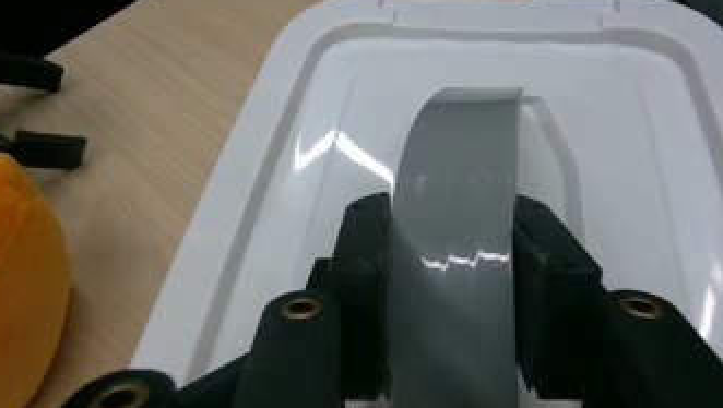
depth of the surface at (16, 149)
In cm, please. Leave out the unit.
31.5

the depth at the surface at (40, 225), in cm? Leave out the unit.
23.7

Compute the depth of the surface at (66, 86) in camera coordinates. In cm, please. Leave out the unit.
40.5

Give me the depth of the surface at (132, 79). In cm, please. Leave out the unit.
39.8

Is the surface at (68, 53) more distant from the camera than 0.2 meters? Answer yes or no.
yes

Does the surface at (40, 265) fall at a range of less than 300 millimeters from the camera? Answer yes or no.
yes

